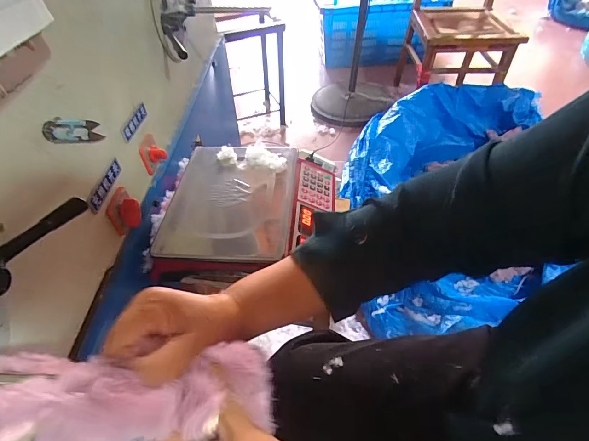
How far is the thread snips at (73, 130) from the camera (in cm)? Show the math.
Opposite edges: (43, 135), (105, 136)
Real size ≈ 8.1 cm
Size in pixels = sqrt((105 - 43)^2 + (136 - 135)^2) = 62 px
Focal length ≈ 350 px
Distance = focal length * real size / size in pixels = 350 * 8.1 / 62 = 45.7 cm
